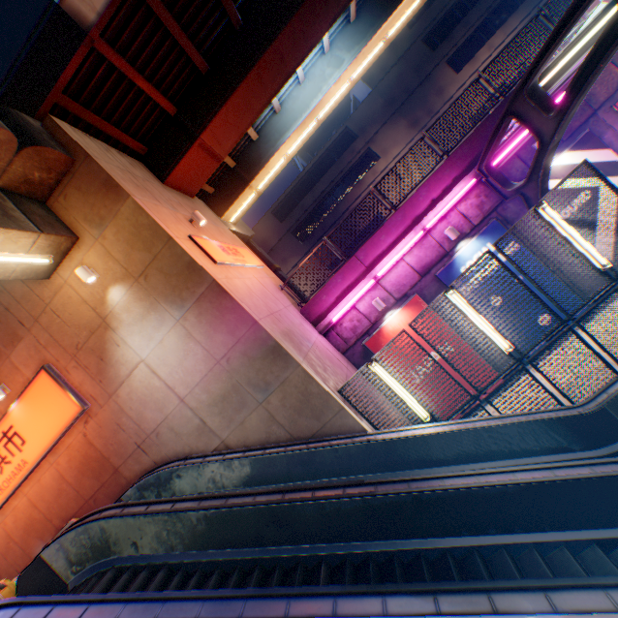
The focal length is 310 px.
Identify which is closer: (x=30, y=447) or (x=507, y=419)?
(x=507, y=419)

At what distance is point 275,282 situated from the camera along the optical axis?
12805 millimetres

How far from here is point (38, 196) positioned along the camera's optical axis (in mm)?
7927

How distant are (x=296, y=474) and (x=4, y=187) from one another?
9722 millimetres

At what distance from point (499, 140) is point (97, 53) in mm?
10878

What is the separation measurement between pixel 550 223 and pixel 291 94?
13959mm

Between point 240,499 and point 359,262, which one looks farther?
point 359,262

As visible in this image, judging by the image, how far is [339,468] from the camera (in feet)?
23.8

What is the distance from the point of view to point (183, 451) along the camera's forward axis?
27.6 ft

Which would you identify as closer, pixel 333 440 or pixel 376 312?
pixel 333 440

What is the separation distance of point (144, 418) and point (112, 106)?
375 inches

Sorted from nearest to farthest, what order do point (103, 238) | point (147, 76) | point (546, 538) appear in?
point (546, 538)
point (103, 238)
point (147, 76)

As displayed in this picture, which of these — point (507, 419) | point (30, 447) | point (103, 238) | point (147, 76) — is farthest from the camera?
point (147, 76)

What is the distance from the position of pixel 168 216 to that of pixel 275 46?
276 inches

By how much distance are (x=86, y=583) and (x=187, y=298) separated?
19.6 feet

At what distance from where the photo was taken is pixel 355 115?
30123 mm

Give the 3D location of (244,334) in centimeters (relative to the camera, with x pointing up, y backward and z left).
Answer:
(-64, -779, 162)

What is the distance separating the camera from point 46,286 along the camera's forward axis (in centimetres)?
847

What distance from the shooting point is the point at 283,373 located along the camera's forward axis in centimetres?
775

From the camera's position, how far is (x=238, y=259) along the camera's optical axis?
10.7m

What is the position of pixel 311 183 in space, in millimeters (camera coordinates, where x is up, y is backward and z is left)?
(13128, -32437, -260)

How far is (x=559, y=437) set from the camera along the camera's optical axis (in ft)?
21.3

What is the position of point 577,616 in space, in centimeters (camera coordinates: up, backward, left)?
(-294, -297, -257)
